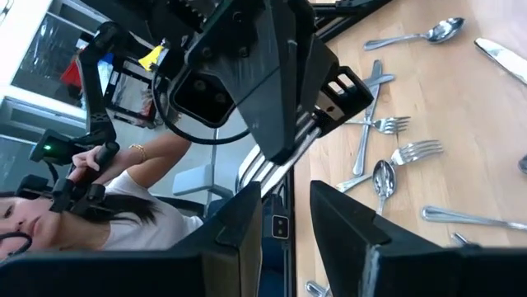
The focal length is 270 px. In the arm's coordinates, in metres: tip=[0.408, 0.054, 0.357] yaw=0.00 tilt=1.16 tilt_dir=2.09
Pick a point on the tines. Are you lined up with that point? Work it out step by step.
Tines: at (304, 143)
Spot straight below the gripper: (501, 271)
Error right in the image ~ 0.009 m, ignoring height (the point only appears left of the landing spot because of the viewpoint)
Error up in the image ~ 0.019 m
Image right, in the arm's axes = (cos(yaw), sin(yaw)) = (cos(0.00), sin(0.00)) = (1.000, 0.000)
Image up, in the arm's axes = (-sin(yaw), cos(yaw)) = (0.000, 1.000)
Move = error right * image right + error up * image up = 0.009 * (1.000, 0.000) + 0.019 * (0.000, 1.000) = (0.009, 0.019) m
Target = tip + move = (0.408, 0.054) + (0.009, 0.019) = (0.417, 0.073) m
Length of the move = sqrt(0.009**2 + 0.019**2) = 0.021 m
Lined up (within 0.02 m)? 0.021 >= 0.02, so no
